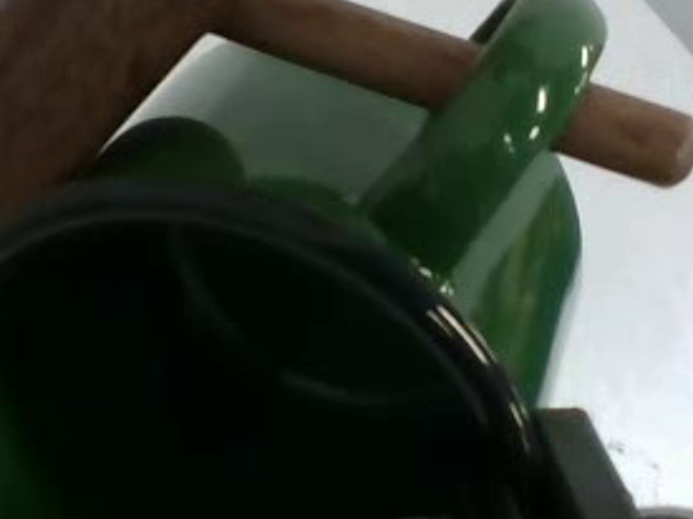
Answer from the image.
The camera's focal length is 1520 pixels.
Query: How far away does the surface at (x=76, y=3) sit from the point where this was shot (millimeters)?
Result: 200 mm
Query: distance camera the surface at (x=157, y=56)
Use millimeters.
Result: 202 mm
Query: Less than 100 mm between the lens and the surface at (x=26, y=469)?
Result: no
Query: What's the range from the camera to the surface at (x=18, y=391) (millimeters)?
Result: 225 mm
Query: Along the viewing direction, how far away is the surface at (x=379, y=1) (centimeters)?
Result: 52.1 cm
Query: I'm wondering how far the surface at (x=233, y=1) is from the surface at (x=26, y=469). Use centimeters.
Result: 7.9 cm
